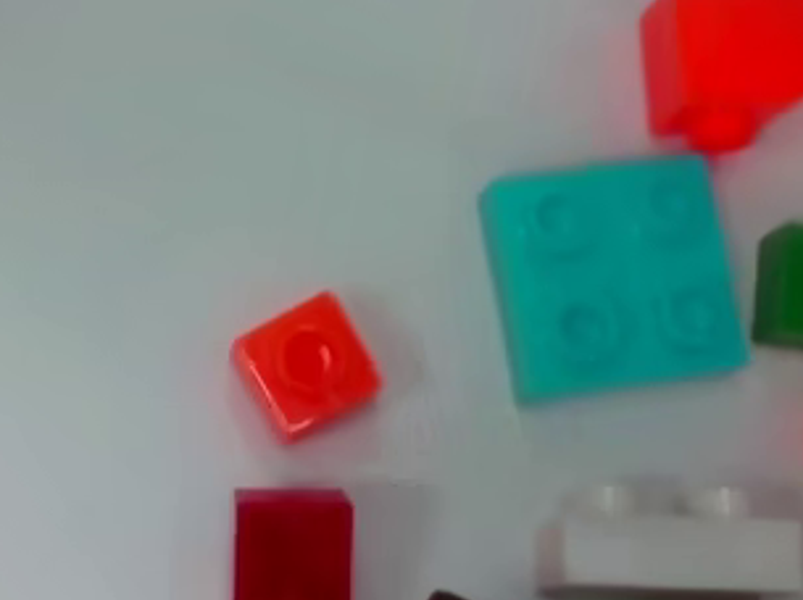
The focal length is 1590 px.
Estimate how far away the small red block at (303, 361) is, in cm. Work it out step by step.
True span ≈ 1.5 cm
Endpoints: (279, 316), (334, 418)
Span in pixels = √((334 − 279)² + (418 − 316)²) = 116 px
Depth = focal length × true span ÷ span in pixels = 1590 × 1.5 ÷ 116 = 20.6 cm
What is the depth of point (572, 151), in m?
0.231
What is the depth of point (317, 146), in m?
0.228
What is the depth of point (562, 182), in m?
0.221
